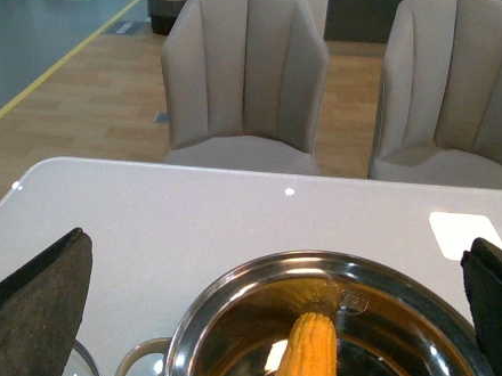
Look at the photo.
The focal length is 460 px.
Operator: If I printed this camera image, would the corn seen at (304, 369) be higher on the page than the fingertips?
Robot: nope
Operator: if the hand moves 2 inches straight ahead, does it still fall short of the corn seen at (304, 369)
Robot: yep
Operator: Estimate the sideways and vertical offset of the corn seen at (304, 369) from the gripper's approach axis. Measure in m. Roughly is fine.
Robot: 0.04 metres to the right, 0.23 metres down
